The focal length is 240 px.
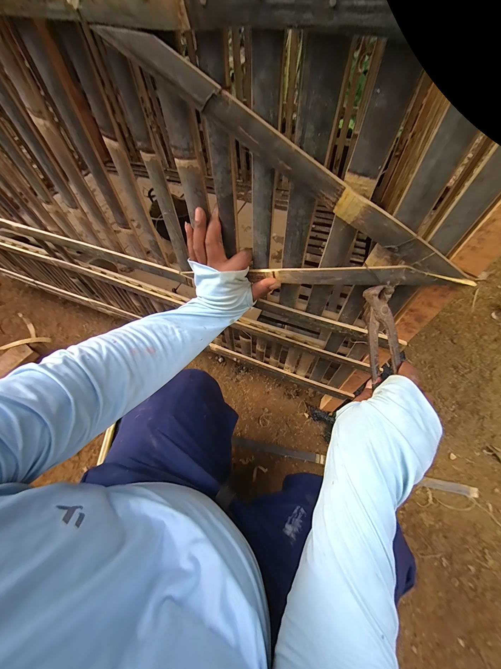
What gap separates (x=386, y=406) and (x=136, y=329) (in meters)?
0.333

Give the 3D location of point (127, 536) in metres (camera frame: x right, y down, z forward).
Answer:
(-0.112, 0.184, 0.218)

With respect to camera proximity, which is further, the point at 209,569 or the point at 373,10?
the point at 209,569

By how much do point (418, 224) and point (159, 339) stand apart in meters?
0.335

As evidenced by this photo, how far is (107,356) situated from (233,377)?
59.7 cm

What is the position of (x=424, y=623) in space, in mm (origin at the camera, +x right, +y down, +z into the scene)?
(425, 706, 583)

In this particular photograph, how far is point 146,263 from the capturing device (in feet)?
1.526

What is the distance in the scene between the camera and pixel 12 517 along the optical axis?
6.41 inches

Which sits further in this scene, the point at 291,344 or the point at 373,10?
the point at 291,344

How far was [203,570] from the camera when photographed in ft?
0.760

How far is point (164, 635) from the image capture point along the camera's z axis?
0.174 metres

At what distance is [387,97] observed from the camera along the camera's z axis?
0.174 metres

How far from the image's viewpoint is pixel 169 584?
0.210 metres

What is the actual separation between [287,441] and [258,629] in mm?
544

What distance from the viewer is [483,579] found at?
605 millimetres

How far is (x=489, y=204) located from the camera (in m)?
0.199

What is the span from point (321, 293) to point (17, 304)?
139.4 cm

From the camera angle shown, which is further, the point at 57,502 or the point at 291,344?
the point at 291,344

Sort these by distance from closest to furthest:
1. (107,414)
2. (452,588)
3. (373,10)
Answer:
(373,10)
(107,414)
(452,588)

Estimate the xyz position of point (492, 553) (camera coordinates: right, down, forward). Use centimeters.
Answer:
(63.7, 57.7, 62.9)

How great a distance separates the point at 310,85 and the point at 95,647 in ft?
1.333

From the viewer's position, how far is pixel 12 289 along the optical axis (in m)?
1.131

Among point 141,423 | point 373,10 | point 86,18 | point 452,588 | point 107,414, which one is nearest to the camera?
point 373,10
